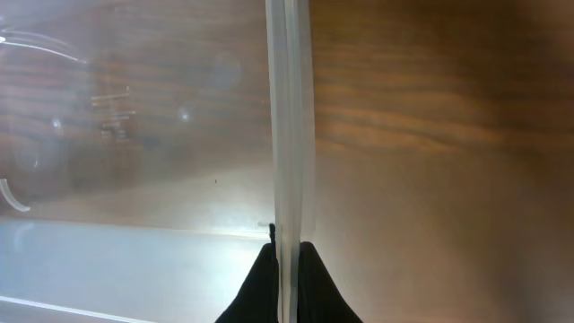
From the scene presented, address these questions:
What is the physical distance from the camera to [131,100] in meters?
0.25

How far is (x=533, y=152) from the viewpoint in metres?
0.26

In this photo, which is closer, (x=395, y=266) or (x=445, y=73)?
(x=445, y=73)

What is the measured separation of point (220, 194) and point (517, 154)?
0.27 meters

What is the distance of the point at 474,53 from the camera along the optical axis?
250 mm

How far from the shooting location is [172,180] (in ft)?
0.86

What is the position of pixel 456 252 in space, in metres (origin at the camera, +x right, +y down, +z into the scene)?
(0.163, 0.088, 0.274)

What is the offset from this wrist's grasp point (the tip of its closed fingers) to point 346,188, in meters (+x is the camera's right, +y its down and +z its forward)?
(0.057, -0.009, 0.170)

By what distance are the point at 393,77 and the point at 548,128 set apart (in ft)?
0.49

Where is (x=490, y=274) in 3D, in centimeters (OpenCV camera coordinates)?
(19.8, 11.1, 27.7)

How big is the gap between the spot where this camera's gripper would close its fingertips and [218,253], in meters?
0.19

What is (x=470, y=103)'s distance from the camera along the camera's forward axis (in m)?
0.26

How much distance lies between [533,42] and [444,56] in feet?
0.25

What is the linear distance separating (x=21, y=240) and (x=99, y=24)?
0.696 feet

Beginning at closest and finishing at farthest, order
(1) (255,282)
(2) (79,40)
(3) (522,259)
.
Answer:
1. (1) (255,282)
2. (2) (79,40)
3. (3) (522,259)

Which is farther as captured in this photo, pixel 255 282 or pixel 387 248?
pixel 387 248

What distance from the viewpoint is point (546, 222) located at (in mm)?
271

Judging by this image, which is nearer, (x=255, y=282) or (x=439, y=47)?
(x=255, y=282)

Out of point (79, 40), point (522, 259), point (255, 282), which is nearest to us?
point (255, 282)

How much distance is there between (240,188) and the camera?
265 millimetres

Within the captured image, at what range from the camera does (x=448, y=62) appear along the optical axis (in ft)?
0.82

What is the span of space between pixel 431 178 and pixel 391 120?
6.5cm

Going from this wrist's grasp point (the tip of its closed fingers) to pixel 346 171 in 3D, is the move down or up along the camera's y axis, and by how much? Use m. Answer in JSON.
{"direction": "up", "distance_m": 0.024}

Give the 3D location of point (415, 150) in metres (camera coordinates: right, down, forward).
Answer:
(0.118, -0.009, 0.261)

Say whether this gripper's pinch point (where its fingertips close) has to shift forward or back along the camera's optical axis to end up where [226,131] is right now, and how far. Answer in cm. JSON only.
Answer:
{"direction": "forward", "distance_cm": 16.3}

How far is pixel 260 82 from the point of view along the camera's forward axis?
0.829ft
